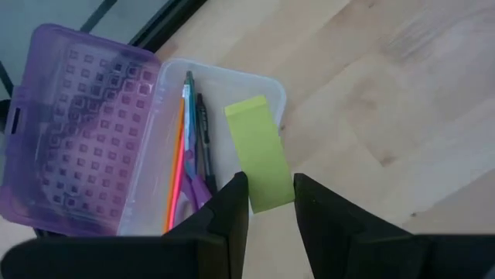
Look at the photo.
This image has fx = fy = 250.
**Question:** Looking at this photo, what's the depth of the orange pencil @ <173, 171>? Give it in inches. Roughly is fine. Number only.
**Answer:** 11

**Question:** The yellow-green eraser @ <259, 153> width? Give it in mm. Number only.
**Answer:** 19

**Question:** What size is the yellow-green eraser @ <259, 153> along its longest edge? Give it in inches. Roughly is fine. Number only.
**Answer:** 2

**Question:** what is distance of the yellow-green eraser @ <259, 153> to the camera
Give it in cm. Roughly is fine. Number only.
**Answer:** 11

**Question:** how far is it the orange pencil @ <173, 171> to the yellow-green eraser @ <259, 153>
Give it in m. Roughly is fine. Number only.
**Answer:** 0.19

